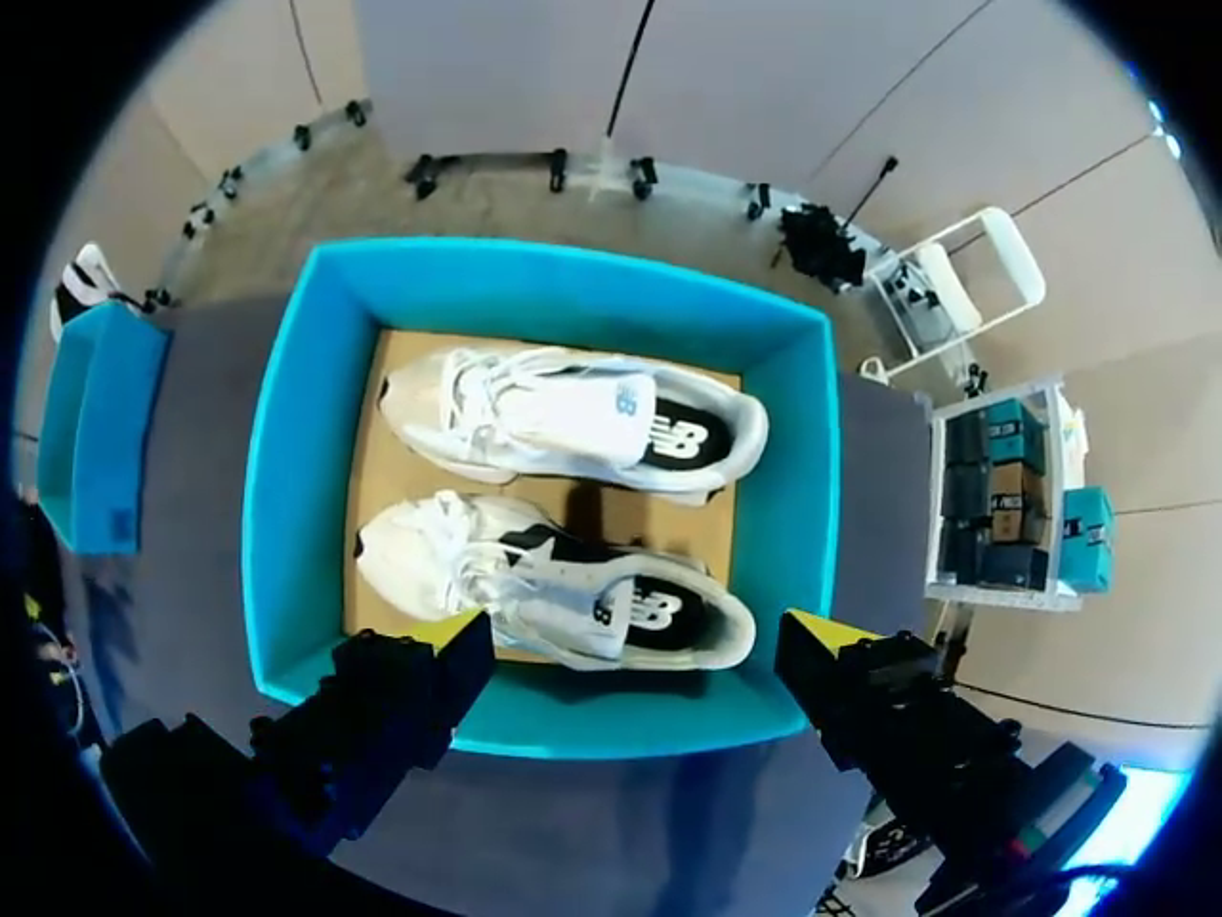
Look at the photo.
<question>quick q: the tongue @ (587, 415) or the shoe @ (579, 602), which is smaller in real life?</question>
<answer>the tongue</answer>
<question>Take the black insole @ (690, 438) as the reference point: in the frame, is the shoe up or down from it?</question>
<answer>down</answer>
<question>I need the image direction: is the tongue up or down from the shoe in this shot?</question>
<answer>up</answer>
